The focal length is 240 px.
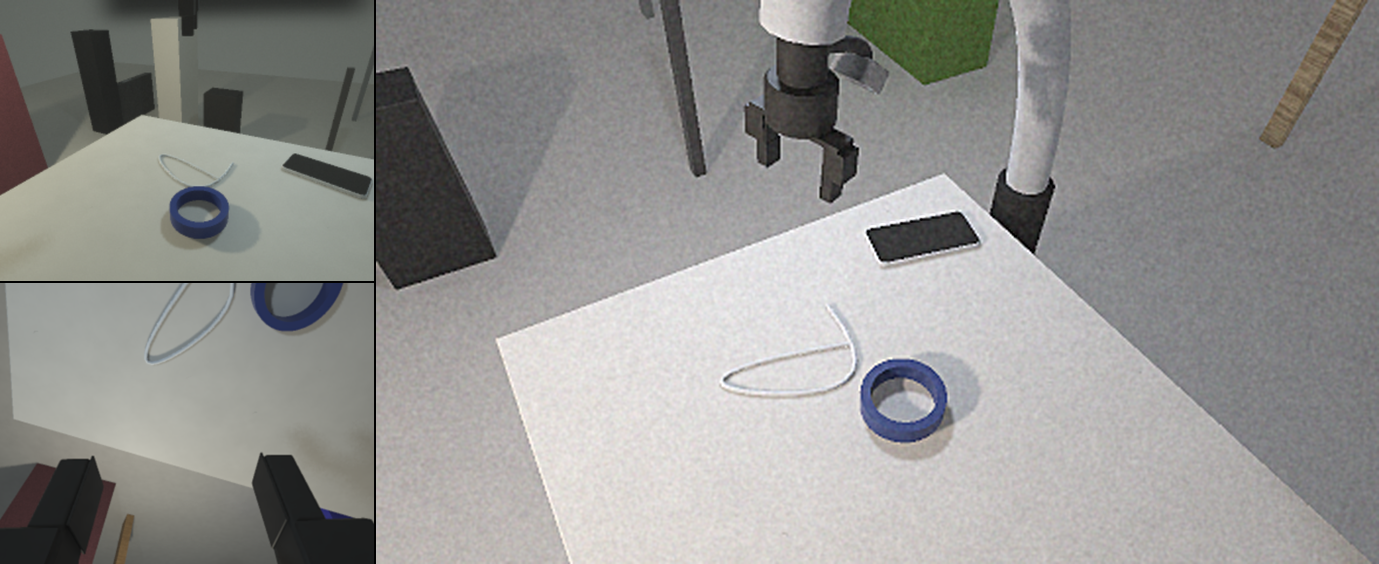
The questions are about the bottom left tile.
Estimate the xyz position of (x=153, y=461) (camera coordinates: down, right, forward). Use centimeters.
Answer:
(28.5, -25.0, 177.7)

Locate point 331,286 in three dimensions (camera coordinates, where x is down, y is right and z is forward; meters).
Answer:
(-0.157, 0.166, 0.281)

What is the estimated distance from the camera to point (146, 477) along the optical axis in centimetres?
189.3

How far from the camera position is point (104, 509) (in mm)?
1744

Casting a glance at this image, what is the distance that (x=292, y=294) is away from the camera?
307 mm

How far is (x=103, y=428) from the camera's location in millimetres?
451

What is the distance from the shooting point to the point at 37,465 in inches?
70.43

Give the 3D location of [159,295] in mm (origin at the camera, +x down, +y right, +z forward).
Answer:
(-164, -36, 309)

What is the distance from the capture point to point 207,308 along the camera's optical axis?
1.046 ft

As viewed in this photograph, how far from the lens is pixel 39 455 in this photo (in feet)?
5.75

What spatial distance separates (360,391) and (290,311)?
0.19 m

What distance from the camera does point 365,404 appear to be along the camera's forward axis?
409mm

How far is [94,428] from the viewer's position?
45.2 centimetres

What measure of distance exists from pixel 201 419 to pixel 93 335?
22.1 centimetres
